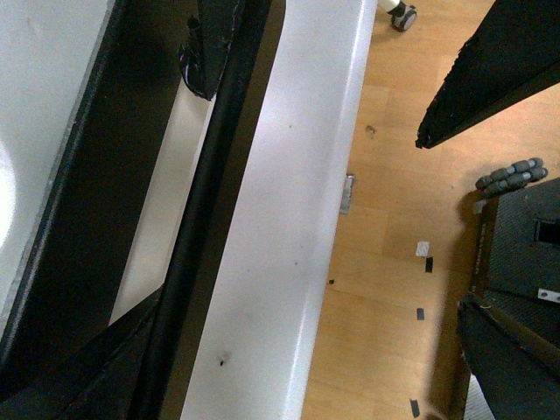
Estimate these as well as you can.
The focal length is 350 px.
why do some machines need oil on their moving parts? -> oil cuts down friction so the parts move smoothly and wear out more slowly.
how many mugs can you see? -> there aren't any mugs in view.
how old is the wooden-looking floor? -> can't tell from the photo
What's the z-distance of the black bar handle @ (194, 246) from the camera? Use millimetres. A rough figure will do. Use a full sentence. -> The distance from the camera to the black bar handle @ (194, 246) is 77 mm.
How far from the camera would you say point (430, 272) is? Use millimetres. A rough figure will do. Use a full sentence. -> The distance from the camera to point (430, 272) comes out to 892 mm.
For my depth test, please say which of point (499, 59) and point (344, 115) is the farther object. Use a full sentence. -> For point (499, 59) versus point (344, 115), the deeper object is point (344, 115).
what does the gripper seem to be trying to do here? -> probably pulling or grabbing a handle
The black bar handle @ (194, 246) is how far from point (501, 389)? Use millimetres. A rough figure will do. Use a full sentence. -> The estimated distance from the black bar handle @ (194, 246) to point (501, 389) is 79 mm.
